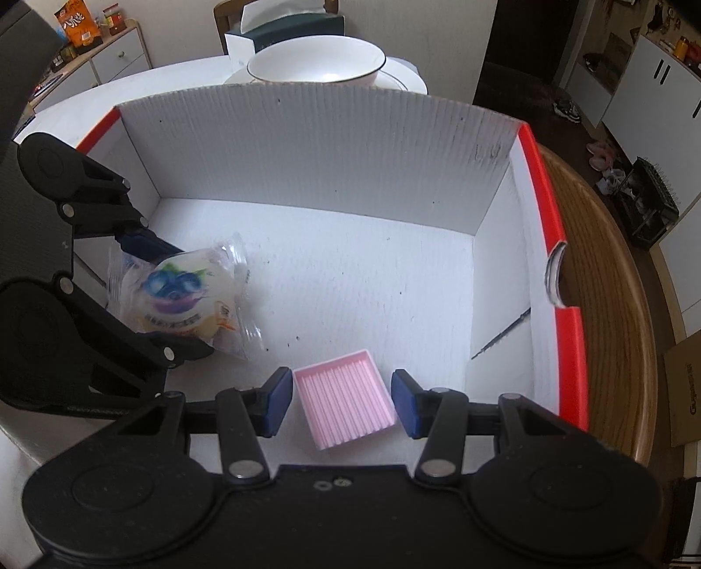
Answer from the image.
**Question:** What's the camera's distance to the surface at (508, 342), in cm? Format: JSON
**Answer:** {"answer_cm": 13.9}

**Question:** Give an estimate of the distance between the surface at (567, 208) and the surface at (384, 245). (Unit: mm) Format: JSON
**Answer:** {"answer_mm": 192}

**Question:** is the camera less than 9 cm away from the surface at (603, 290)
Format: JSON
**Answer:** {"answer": false}

